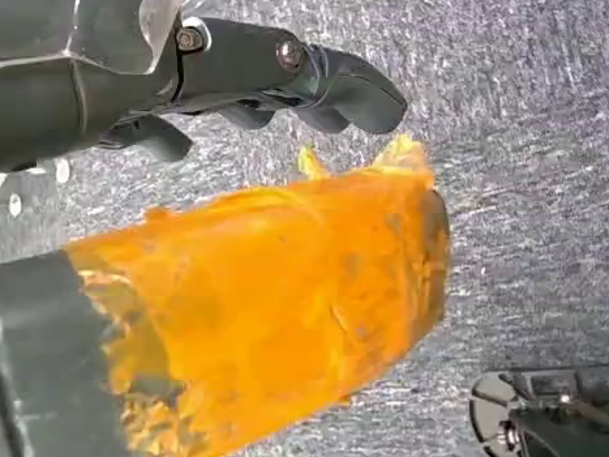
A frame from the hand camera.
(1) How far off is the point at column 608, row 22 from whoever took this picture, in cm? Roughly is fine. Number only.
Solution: 49
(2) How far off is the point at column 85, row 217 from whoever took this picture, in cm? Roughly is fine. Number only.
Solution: 92
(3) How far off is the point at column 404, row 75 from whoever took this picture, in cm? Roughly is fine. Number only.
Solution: 60
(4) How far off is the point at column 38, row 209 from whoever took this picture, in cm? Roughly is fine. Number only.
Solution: 101
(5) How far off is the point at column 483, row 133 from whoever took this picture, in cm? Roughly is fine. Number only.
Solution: 55
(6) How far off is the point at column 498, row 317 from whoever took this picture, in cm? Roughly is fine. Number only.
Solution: 55
